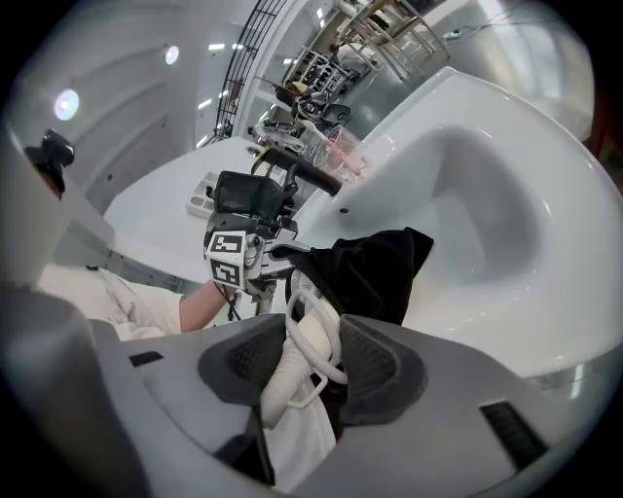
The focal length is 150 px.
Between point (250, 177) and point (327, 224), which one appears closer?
point (327, 224)

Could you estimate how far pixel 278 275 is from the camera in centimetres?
25.2

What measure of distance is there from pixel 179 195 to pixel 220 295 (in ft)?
10.083

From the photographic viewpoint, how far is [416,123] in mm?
172

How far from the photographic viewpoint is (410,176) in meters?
0.218

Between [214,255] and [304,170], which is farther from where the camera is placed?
[304,170]

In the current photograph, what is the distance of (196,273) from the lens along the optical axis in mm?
1446

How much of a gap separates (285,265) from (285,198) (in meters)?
1.088

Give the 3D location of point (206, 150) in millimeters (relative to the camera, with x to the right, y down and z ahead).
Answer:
(-2590, -2247, 2739)

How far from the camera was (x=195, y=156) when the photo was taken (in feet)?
8.294

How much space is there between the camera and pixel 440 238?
204mm

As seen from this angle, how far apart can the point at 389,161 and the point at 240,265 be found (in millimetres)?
295

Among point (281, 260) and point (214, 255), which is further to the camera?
point (281, 260)

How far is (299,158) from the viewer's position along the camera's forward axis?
289 millimetres

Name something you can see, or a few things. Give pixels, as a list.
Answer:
- bag (375, 266)

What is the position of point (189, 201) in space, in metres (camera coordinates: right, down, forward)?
(-2.257, -0.748, 2.145)

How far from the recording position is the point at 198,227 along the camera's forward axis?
6.936 feet

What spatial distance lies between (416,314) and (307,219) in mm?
372
